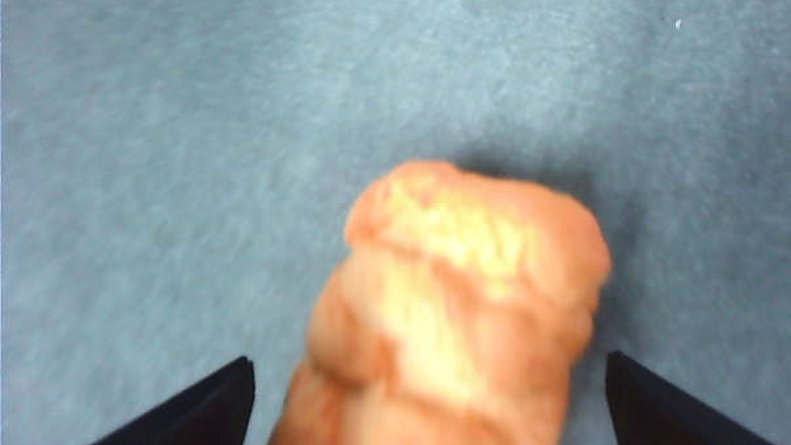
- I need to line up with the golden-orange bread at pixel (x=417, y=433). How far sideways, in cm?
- left by 0.3 cm
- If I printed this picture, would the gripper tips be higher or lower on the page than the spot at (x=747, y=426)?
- higher
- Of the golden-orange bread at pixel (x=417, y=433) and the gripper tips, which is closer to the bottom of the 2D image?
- the golden-orange bread at pixel (x=417, y=433)
